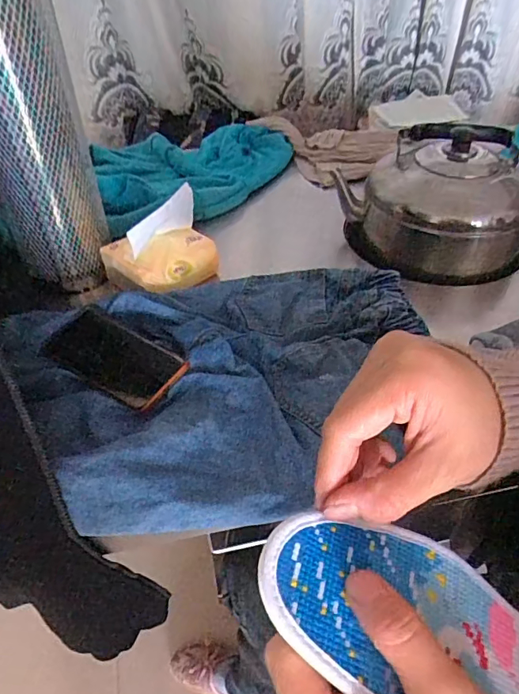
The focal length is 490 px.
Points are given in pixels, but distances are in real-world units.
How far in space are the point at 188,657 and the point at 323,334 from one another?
28.22 inches

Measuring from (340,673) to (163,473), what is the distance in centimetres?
30.5

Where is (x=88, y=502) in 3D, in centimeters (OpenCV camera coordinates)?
(-14.9, 13.7, 42.9)

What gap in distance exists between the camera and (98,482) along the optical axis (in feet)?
1.419

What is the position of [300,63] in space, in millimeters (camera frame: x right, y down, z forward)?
(129, -853, 1585)

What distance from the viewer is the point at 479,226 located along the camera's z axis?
65.8cm

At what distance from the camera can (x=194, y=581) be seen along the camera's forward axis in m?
1.021

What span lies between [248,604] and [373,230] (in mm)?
532

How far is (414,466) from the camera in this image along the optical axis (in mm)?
192

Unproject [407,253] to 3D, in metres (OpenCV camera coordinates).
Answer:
(0.206, -0.127, 0.683)

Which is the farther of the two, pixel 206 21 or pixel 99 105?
pixel 99 105

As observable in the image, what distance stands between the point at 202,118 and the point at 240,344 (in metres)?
1.340

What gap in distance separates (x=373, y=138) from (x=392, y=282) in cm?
44.0

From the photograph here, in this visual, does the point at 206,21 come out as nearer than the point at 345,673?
No

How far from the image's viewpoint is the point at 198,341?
0.577 m

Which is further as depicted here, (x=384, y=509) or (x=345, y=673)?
(x=384, y=509)

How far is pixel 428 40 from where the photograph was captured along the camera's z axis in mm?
1807

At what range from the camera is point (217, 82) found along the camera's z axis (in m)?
1.596

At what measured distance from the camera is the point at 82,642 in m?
0.562

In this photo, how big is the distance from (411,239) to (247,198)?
1.037ft

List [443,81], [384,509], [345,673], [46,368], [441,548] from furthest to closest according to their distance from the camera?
[443,81] → [46,368] → [441,548] → [384,509] → [345,673]

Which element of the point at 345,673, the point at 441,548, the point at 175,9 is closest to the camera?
the point at 345,673

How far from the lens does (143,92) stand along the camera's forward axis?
1.572 meters
